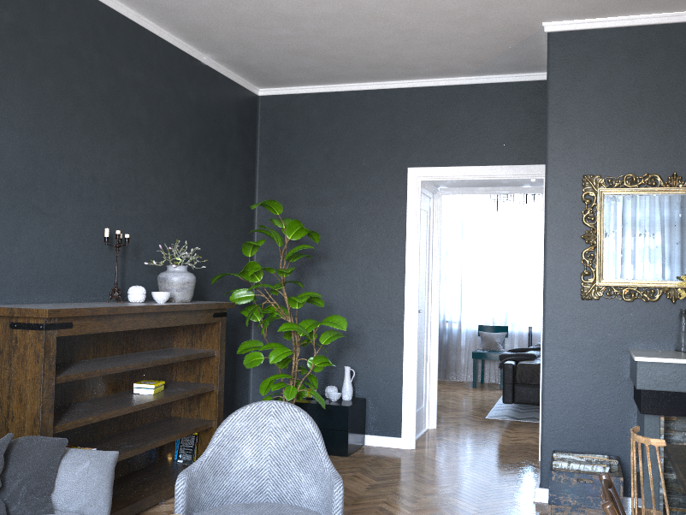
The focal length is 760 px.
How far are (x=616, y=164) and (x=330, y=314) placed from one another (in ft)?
8.81

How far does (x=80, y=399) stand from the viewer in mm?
4282

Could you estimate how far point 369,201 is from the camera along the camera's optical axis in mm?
6323

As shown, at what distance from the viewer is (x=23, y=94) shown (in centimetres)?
387

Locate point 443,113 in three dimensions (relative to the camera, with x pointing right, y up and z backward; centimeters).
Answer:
(82, 117, -616)

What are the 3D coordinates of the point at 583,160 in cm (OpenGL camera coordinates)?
(150, 60, -473)

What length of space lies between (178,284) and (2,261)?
1.21 meters

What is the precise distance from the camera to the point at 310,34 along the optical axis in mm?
5145

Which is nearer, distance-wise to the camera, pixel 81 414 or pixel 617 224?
pixel 81 414

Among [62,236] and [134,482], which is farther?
[134,482]

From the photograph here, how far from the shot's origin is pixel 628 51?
4675 mm

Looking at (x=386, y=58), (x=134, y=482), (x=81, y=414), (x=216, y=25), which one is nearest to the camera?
(x=81, y=414)

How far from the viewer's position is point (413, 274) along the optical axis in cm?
615

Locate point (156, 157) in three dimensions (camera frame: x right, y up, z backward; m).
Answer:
(-1.25, 0.67, -5.09)

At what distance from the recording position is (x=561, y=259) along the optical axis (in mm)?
4746

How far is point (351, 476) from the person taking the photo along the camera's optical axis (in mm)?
5202

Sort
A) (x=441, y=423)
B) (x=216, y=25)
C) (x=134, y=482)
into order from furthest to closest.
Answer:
1. (x=441, y=423)
2. (x=216, y=25)
3. (x=134, y=482)

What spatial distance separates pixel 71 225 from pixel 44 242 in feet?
0.78

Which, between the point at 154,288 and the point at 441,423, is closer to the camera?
the point at 154,288

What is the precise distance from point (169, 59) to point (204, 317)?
1.82m

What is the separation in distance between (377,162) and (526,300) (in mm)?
4798

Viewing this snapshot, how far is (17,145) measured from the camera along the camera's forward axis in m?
3.83

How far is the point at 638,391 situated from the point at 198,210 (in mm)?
3262
